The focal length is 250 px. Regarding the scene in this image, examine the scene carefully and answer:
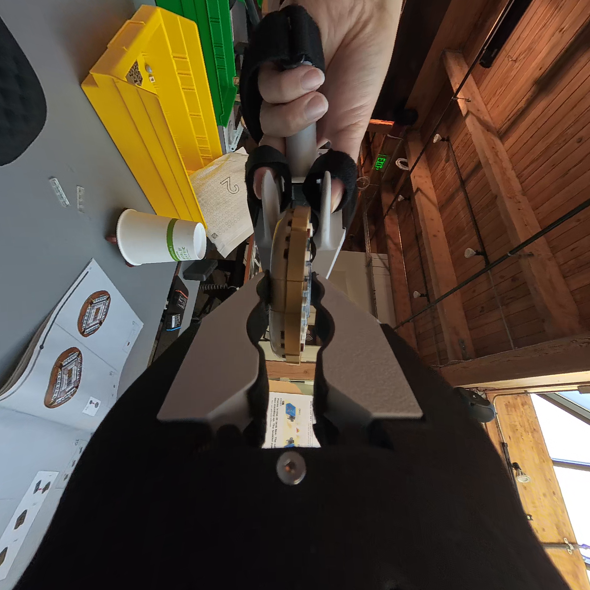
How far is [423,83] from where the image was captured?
4213mm

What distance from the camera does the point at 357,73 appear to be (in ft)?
0.503

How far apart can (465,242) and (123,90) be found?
4.110 m

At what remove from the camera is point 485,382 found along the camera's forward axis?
89.23 inches

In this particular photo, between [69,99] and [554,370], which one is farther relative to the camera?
[554,370]

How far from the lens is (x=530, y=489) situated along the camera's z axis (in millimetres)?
2565

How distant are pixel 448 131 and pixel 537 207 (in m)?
2.356

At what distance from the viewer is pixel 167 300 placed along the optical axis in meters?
0.608

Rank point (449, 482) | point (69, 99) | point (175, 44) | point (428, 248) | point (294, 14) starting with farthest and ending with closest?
1. point (428, 248)
2. point (175, 44)
3. point (69, 99)
4. point (294, 14)
5. point (449, 482)

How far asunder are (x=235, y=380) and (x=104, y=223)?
1.379 feet

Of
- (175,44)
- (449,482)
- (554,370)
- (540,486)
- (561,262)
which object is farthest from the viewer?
(540,486)

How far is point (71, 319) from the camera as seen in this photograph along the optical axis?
1.057ft

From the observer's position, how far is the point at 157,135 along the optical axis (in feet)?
1.157

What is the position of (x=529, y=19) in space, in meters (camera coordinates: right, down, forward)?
(2.582, -3.028, 2.735)

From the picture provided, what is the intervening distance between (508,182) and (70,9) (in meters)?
3.625

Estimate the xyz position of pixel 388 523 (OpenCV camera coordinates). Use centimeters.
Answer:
(1.6, 4.0, 4.3)

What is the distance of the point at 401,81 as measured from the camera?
13.848 feet

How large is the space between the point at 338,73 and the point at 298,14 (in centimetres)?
3.7

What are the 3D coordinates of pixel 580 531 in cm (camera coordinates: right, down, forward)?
(277.3, 229.6, 240.7)

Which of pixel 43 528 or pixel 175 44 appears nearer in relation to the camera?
pixel 43 528

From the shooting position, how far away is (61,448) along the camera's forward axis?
1.049ft

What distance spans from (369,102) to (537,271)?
2.952 meters

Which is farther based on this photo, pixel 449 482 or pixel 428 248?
pixel 428 248
